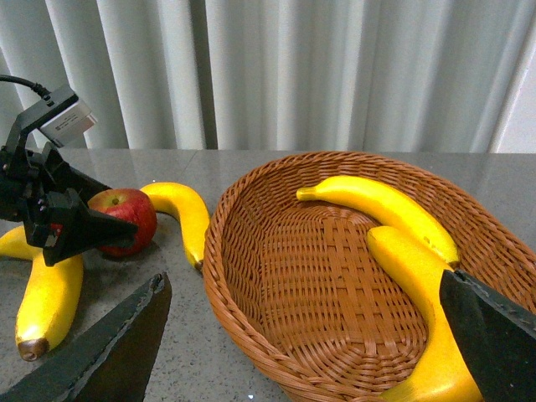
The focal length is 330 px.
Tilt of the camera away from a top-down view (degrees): 61
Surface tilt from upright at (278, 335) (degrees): 87
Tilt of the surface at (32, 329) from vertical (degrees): 74
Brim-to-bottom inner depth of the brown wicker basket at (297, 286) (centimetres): 5.6
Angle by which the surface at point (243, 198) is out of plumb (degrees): 15
